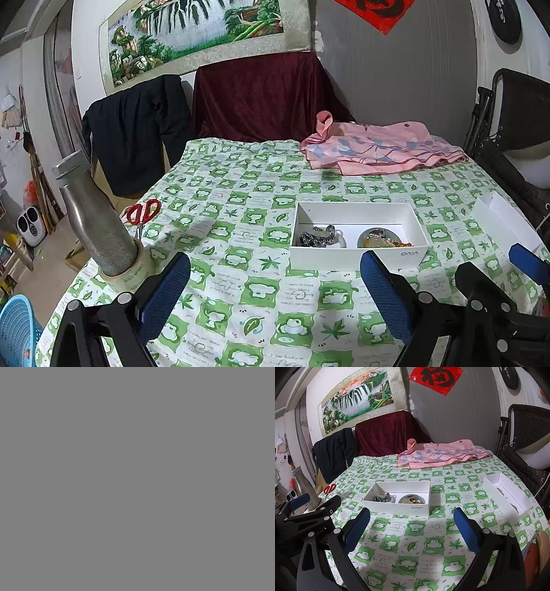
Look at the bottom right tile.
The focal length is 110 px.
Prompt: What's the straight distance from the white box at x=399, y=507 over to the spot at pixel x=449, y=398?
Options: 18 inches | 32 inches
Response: 32 inches

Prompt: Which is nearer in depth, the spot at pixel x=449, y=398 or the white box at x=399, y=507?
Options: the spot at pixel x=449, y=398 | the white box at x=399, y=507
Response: the white box at x=399, y=507

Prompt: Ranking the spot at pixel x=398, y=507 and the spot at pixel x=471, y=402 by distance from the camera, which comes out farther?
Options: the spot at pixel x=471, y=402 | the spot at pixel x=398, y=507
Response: the spot at pixel x=471, y=402

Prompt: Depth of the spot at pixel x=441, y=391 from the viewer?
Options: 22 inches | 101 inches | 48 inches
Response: 22 inches

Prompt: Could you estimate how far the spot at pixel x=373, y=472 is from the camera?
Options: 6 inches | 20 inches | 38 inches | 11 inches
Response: 20 inches

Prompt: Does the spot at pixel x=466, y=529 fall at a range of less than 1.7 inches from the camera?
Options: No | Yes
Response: No

